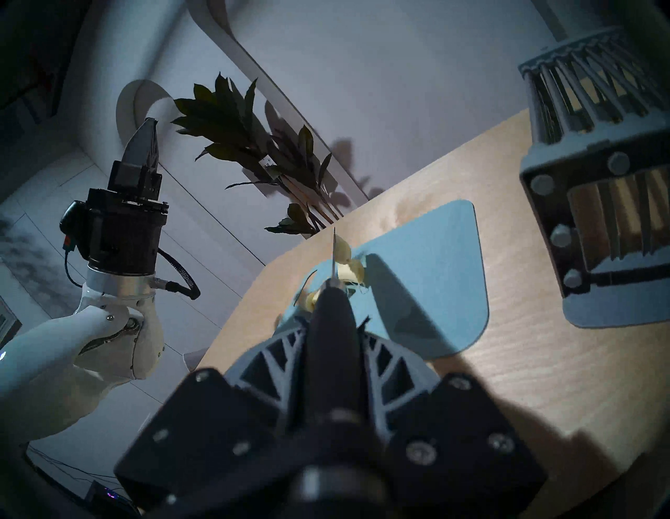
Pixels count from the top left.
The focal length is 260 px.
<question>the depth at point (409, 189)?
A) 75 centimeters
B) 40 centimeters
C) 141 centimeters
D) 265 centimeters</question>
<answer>B</answer>
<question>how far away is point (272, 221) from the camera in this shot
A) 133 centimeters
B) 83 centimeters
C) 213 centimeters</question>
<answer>C</answer>
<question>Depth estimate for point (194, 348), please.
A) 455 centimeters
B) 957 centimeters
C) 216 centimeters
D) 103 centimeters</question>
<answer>C</answer>
